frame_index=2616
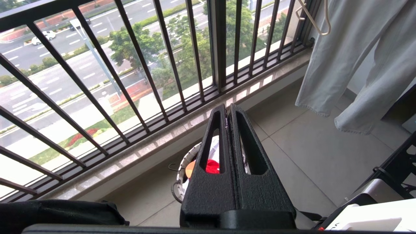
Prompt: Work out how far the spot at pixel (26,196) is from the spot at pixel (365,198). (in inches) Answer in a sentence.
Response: That's roughly 58.7 inches.

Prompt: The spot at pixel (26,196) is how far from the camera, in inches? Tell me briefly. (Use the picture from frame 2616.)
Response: 44.2 inches from the camera.

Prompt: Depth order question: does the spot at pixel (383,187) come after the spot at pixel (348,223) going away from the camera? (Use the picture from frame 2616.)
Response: yes

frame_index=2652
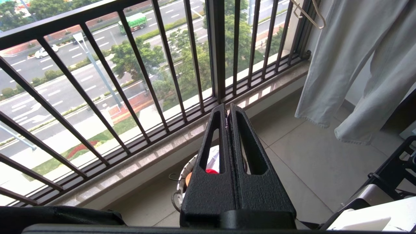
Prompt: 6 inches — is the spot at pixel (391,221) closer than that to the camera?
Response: no

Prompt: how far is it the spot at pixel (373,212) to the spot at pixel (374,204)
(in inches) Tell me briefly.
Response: 6.2 inches

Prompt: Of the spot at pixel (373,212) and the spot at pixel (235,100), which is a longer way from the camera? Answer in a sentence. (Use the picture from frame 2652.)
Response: The spot at pixel (235,100) is farther.

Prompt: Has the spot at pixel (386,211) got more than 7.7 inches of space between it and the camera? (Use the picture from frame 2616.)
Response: yes

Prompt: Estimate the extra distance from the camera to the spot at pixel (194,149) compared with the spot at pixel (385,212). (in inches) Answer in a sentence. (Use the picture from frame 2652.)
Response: I'd say 46.9 inches.

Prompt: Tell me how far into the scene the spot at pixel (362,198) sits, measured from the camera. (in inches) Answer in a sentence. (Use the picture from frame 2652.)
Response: I'd estimate 18.7 inches.

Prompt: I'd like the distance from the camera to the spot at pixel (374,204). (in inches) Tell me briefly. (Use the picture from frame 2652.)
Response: Roughly 18.6 inches.

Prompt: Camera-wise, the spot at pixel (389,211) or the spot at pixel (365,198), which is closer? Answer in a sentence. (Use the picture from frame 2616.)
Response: The spot at pixel (389,211) is the nearer one.

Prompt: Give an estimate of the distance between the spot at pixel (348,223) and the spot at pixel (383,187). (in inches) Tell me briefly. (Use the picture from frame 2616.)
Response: Around 6.4 inches, point to point.

